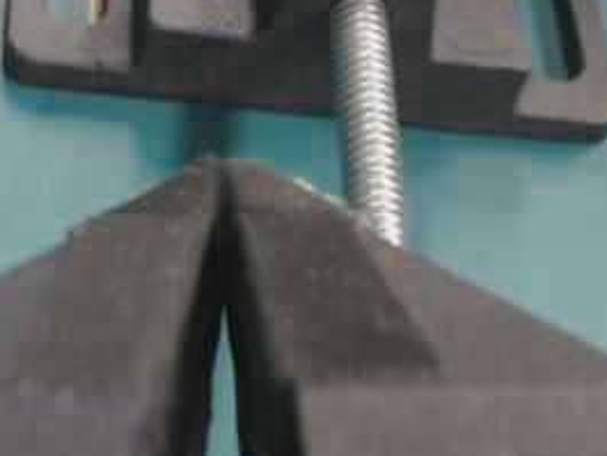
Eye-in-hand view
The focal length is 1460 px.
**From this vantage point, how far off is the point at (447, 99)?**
The point at (447, 99) sits about 38.0 centimeters away.

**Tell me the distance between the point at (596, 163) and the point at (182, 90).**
My estimate is 11.5 centimeters.

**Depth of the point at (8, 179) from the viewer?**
Around 34.7 centimeters.

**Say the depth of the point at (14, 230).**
The camera is 33.9 centimeters from the point at (14, 230).

